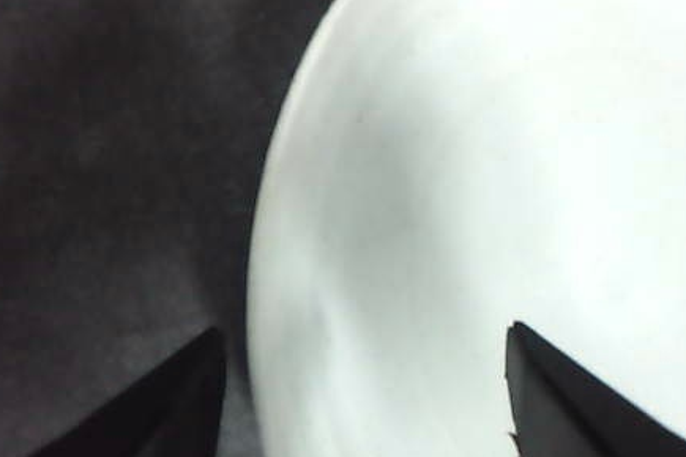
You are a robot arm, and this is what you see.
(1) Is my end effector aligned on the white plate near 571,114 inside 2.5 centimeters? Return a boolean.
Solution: false
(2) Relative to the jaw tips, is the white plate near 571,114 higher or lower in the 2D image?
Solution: higher
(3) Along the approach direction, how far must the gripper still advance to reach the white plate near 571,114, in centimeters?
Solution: ~8.0 centimeters
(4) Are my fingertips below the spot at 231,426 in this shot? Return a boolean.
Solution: false
